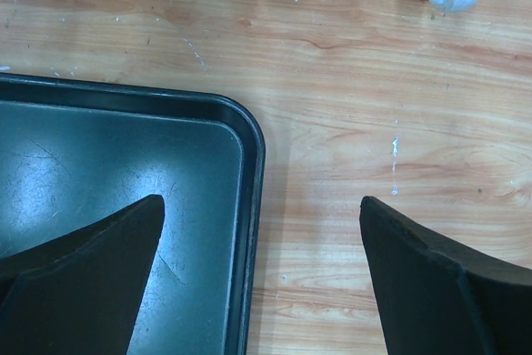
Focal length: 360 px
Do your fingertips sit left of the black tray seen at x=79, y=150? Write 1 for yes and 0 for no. 0
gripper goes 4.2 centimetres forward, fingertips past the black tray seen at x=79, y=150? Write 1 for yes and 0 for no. 0
